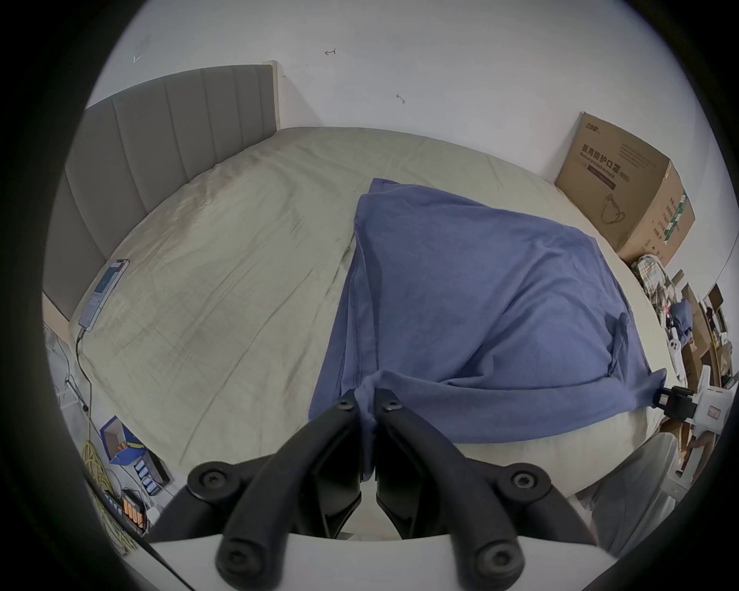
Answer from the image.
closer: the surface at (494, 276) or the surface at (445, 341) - the surface at (445, 341)
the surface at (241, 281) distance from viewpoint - 22.4 cm
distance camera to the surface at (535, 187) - 61.2 cm
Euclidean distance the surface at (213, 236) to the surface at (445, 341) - 34.9 cm
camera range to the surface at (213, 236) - 27.2 cm
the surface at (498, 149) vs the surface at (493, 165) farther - the surface at (498, 149)
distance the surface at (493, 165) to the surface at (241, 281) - 91.6 cm
